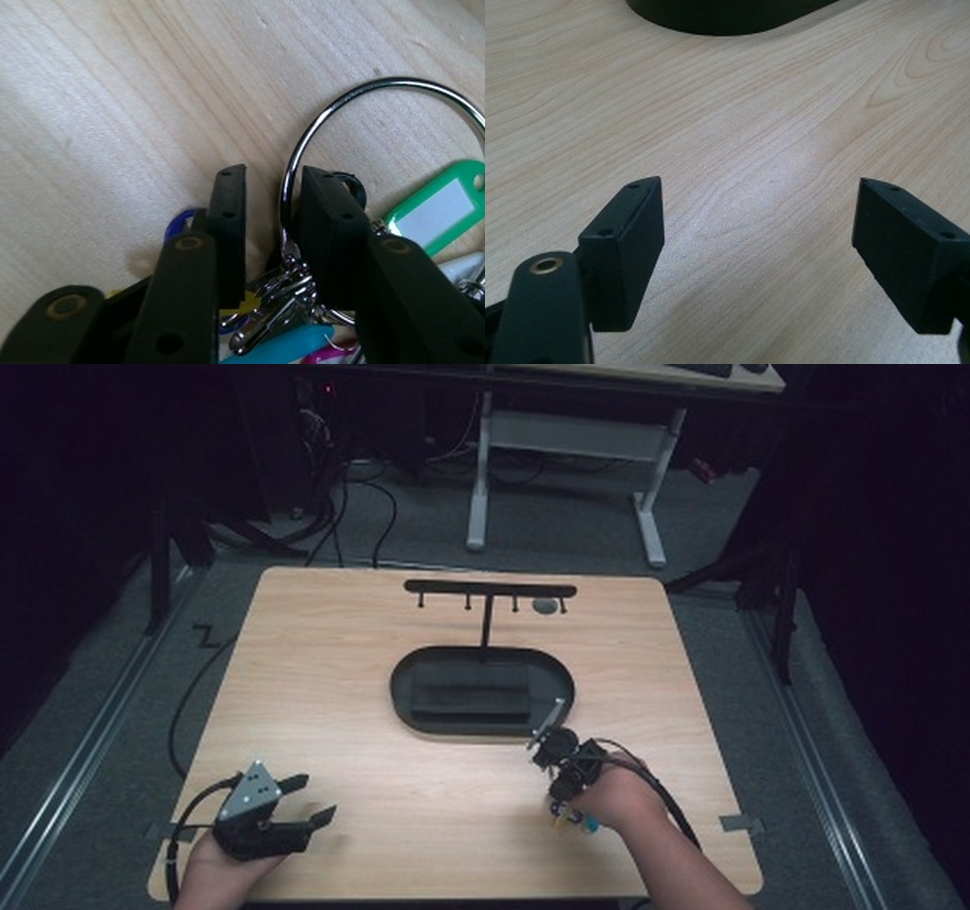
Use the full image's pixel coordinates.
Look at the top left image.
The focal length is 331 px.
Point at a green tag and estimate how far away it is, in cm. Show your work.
Location: (440, 208)
Edges: (427, 181), (464, 231)
Size in pixels = √((464 - 427)² + (231 - 181)²) = 62 px
Actual size ≈ 2.3 cm
Distance = focal length · actual size / size in pixels = 331 · 2.3 / 62 = 12.3 cm
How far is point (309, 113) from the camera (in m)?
0.110
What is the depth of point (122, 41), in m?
0.101
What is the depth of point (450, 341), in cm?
4.6
